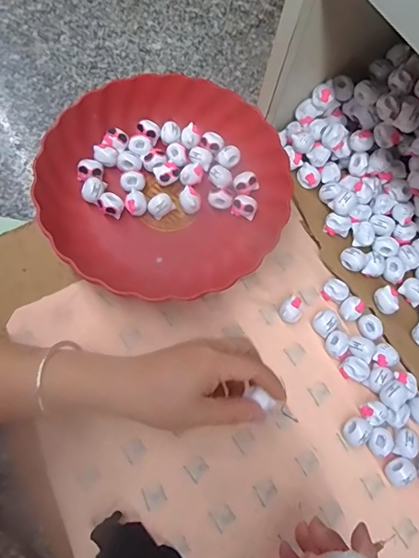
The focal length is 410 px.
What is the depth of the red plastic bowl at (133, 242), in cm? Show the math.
Edge pixels: (31, 187), (292, 187)
True span: about 26.8 cm
Span in the image = 292 - 31 = 261 px
Depth = focal length * true span / span in the image = 410 * 26.8 / 261 = 42.1 cm
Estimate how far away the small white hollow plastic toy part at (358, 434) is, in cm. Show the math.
Edge pixels: (356, 416), (356, 447)
True span: about 2.8 cm
Span in the image = 447 - 416 = 31 px
Depth = focal length * true span / span in the image = 410 * 2.8 / 31 = 37.0 cm
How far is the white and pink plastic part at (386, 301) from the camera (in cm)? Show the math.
Edge pixels: (386, 285), (386, 315)
True span: about 2.9 cm
Span in the image = 315 - 285 = 30 px
Depth = focal length * true span / span in the image = 410 * 2.9 / 30 = 39.6 cm
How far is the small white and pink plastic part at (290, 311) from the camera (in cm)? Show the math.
Edge pixels: (292, 295), (291, 324)
True span: about 2.9 cm
Span in the image = sqrt((292 - 291)^2 + (324 - 295)^2) = 29 px
Depth = focal length * true span / span in the image = 410 * 2.9 / 29 = 41.0 cm
